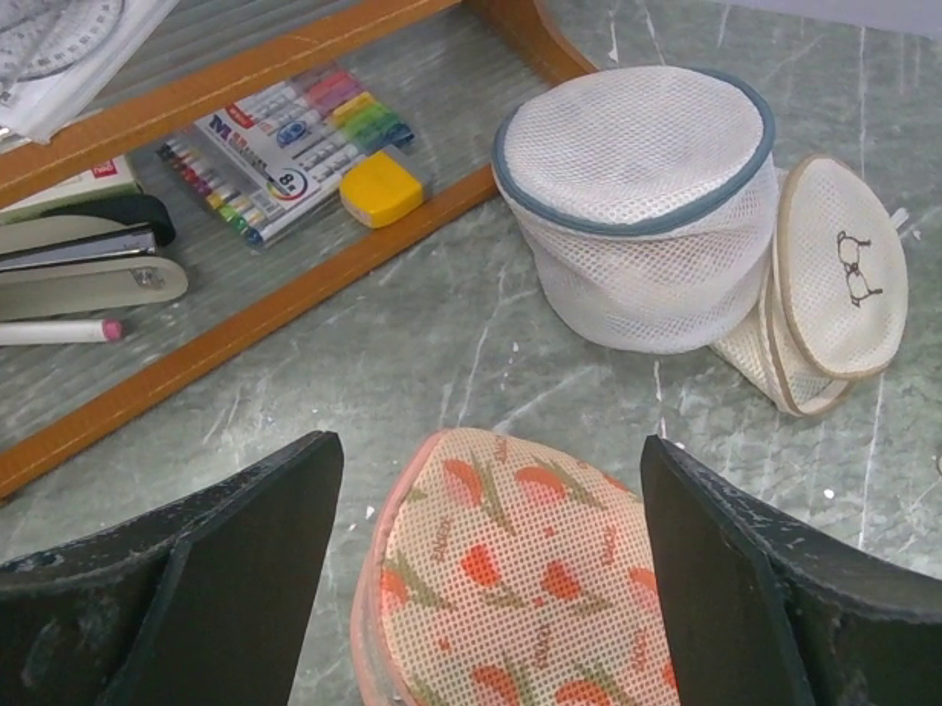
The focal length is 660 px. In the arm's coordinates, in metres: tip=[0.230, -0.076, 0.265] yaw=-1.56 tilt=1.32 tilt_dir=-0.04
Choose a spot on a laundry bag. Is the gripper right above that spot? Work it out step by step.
Laundry bag: at (635, 174)
Where the gripper would land: (428, 569)
Offset right in the picture ≈ 0.101 m
Offset up in the picture ≈ 0.218 m
Picture right, in the arm's axes = (cos(yaw), sin(yaw)) = (cos(-1.56), sin(-1.56)) = (0.011, -1.000)
Picture up, in the arm's axes = (-sin(yaw), cos(yaw)) = (1.000, 0.011)
Move = offset right × picture right + offset up × picture up = 0.101 × (0.011, -1.000) + 0.218 × (1.000, 0.011) = (0.219, -0.099) m
Goal = tip + move = (0.230, -0.076) + (0.219, -0.099) = (0.449, -0.175) m
Distance to move = √(0.219² + (-0.099)²) = 0.240 m
Lined up (within 0.02 m)? 0.240 ≥ 0.02, so no
